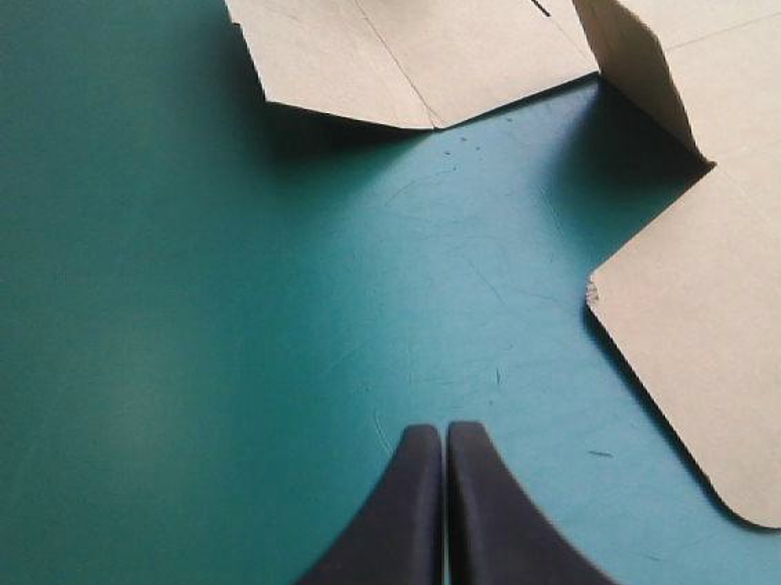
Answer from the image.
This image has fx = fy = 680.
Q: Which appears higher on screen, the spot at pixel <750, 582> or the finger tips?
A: The finger tips are higher in the 2D image.
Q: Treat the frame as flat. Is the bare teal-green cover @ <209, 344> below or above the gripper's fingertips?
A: The bare teal-green cover @ <209, 344> appears above the gripper's fingertips in the frame.
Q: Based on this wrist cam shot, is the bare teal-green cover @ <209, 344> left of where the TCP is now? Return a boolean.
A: true
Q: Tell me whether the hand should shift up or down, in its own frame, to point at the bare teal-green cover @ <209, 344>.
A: The gripper should go down.
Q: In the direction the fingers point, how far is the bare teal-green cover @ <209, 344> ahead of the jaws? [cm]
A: 17.6 cm more.
